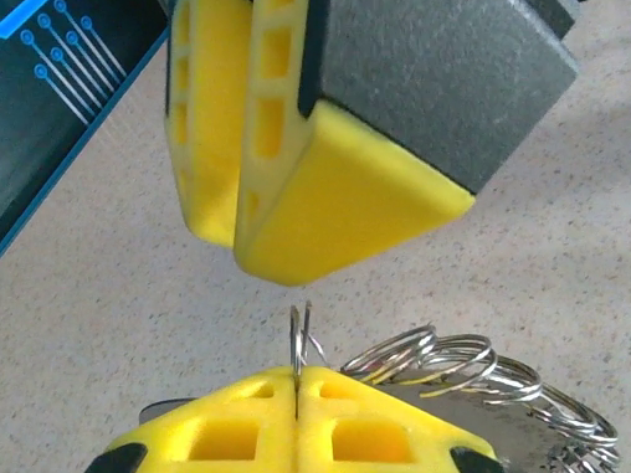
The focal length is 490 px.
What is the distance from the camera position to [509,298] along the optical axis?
12.20 inches

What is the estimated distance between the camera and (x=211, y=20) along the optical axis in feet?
0.35

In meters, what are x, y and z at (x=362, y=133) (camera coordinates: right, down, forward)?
(0.006, -0.014, 0.066)

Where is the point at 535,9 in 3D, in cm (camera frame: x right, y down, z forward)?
(4.0, -4.1, 8.7)

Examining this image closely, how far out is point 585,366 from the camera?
0.897ft

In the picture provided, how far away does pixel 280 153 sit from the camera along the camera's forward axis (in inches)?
2.85

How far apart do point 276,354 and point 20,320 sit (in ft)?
0.91

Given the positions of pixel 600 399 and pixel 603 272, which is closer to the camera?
pixel 600 399

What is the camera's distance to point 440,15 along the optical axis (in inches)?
2.66

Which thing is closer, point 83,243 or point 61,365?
point 61,365

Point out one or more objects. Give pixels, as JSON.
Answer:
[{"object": "keyring", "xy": [477, 364]}, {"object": "thin silver wire ring", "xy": [301, 339]}]

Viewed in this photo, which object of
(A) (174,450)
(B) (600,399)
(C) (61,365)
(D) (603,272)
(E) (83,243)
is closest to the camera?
(A) (174,450)

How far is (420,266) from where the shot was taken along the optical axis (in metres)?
0.34

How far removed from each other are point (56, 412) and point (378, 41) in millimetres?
407

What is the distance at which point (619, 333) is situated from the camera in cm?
27.8

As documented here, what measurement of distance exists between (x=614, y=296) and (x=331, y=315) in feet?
0.57

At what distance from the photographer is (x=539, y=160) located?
0.37 m
